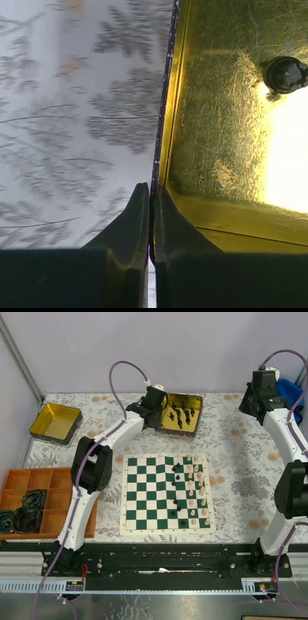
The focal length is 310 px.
<question>Compute the depth of the gold tin located at (228, 82) in camera coordinates. In meters, please. Return JSON.</question>
<answer>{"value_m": 0.158}</answer>
<question>Ranking the surface at (225, 53) and the surface at (127, 29) by distance from the camera, which comes out farther? Return JSON.</question>
<answer>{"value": "surface at (127, 29)"}</answer>
<question>How far back from the lens is the surface at (162, 29)? In meters, please. Return JSON.</question>
<answer>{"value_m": 0.212}</answer>
<question>Need the closer of the surface at (9, 223) and the surface at (141, 227) to the camera. Return JSON.</question>
<answer>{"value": "surface at (141, 227)"}</answer>
<question>need distance the gold tin located at (228, 82) to the surface at (162, 29)
In meters, please. Return JSON.</question>
<answer>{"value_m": 0.080}</answer>
<question>Check whether the distance from the camera to the surface at (34, 154) is below 0.097m. Return JSON.</question>
<answer>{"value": false}</answer>
<question>camera to the surface at (119, 58) distance pls
In meters, please. Return JSON.</question>
<answer>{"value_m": 0.214}</answer>
